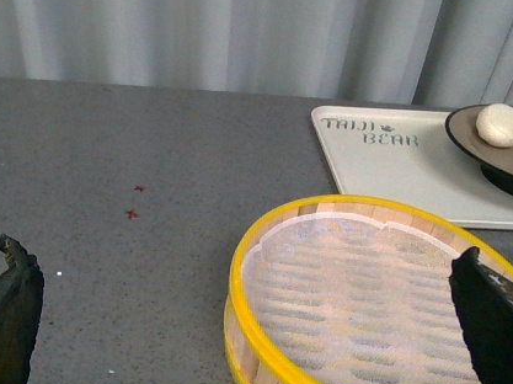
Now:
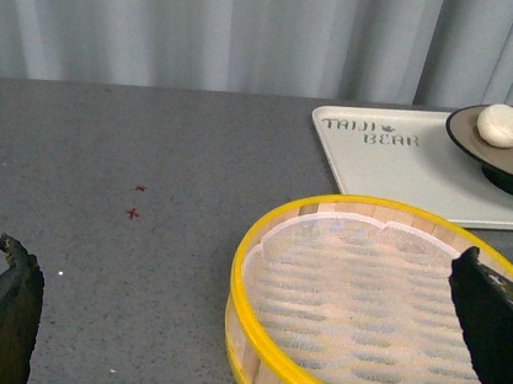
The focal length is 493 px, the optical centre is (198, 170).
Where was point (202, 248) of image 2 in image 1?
[201, 248]
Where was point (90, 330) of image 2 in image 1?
[88, 331]
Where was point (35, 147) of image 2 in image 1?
[33, 147]
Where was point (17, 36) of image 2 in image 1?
[16, 36]
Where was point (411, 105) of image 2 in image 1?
[410, 104]
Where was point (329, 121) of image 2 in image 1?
[328, 120]
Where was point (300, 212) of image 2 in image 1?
[299, 212]
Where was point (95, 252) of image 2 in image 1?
[93, 253]
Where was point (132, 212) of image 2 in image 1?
[131, 212]
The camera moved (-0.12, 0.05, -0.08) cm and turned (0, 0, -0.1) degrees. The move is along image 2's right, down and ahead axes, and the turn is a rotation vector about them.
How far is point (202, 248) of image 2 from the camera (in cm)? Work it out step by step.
Same point in image 1: (201, 248)
Lens distortion: small
With the camera's turn undone = (201, 248) rotated by (0, 0, 0.1) degrees = (201, 248)
Disparity in x = 201 - 202 = -1 px, too small to triangulate
Depth by eye ≈ 46.0 cm
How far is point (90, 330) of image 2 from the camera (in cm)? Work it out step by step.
Same point in image 1: (88, 331)
Lens distortion: small
With the camera's turn undone = (88, 331) rotated by (0, 0, 0.1) degrees = (88, 331)
Disparity in x = 88 - 90 = -2 px, too small to triangulate
Depth by eye ≈ 37.4 cm
